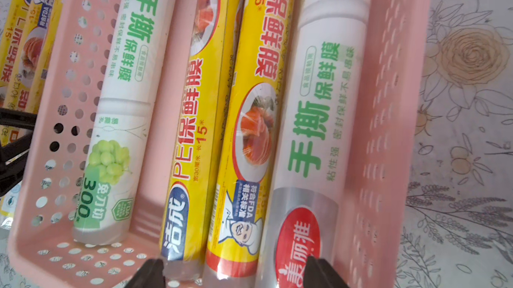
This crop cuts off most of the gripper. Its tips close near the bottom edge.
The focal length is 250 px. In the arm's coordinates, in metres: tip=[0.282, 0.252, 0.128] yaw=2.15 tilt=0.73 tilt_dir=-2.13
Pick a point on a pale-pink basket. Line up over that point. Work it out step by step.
Pale-pink basket: pixel (81, 273)
Where the gripper would land: (273, 238)
Gap right in the image ≈ -0.141 m
Gap up in the image ≈ -0.030 m
Image right, in the arm's axes = (cos(yaw), sin(yaw)) = (cos(2.15), sin(2.15)) = (-0.547, 0.837)
Image up, in the arm's axes = (-sin(yaw), cos(yaw)) = (-0.837, -0.547)
Move = gap right × image right + gap up × image up = -0.141 × (-0.547, 0.837) + (-0.030) × (-0.837, -0.547) = (0.102, -0.102) m
Goal = tip + move = (0.282, 0.252) + (0.102, -0.102) = (0.384, 0.150) m
Distance to move = √(0.102² + (-0.102)²) = 0.144 m
Lined up already (within 0.02 m)? 0.144 ≥ 0.02, so no
